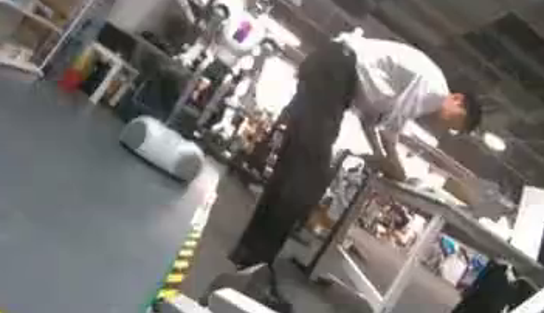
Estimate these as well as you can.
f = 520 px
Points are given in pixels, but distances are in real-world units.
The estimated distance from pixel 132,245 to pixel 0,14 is 218.8cm.
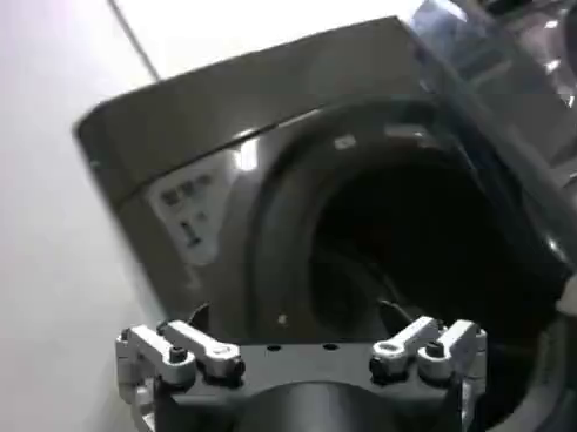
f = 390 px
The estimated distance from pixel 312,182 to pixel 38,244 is 93.4cm.
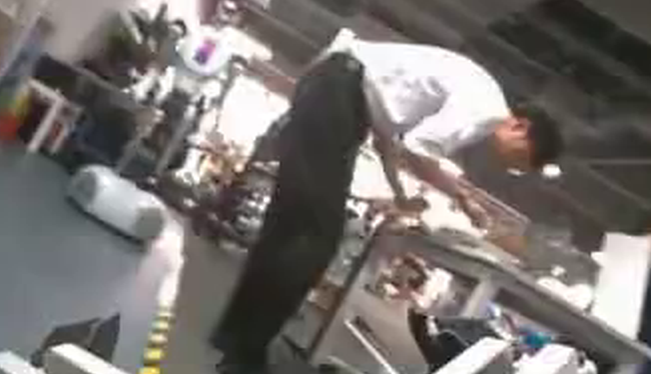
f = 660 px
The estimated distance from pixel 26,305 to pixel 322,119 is 110.3cm.
